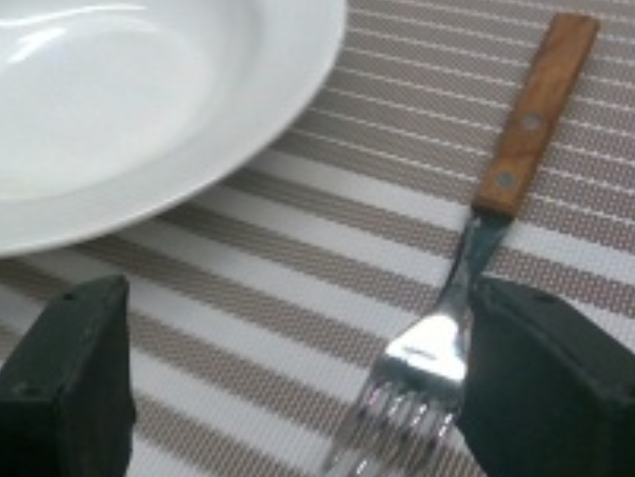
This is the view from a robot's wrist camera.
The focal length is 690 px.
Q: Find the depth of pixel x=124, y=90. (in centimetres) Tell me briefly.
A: The estimated depth of pixel x=124, y=90 from the camera is 26.4 cm.
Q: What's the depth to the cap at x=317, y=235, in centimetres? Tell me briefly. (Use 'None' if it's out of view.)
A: None
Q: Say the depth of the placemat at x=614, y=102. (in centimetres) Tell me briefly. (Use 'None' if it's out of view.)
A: The camera is separated from the placemat at x=614, y=102 by 24.8 cm.
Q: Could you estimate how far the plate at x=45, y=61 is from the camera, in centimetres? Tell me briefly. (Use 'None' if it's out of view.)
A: The distance from the camera to the plate at x=45, y=61 is 28.0 cm.
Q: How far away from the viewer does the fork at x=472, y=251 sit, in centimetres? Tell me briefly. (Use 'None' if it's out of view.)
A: The distance from the camera to the fork at x=472, y=251 is 20.9 cm.
